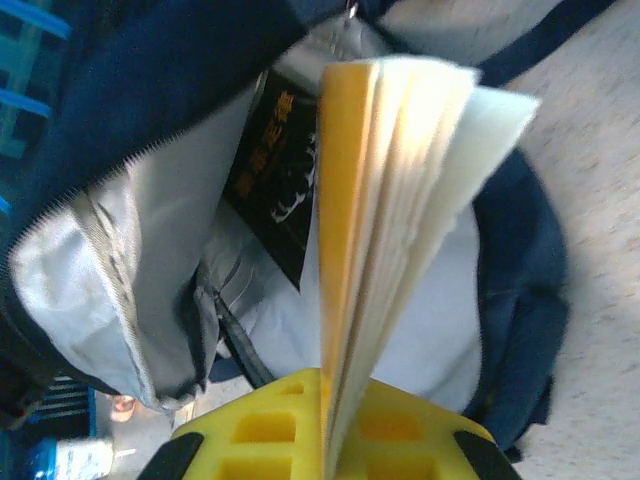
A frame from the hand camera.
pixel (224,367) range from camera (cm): 43.3
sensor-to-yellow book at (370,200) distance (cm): 4.9
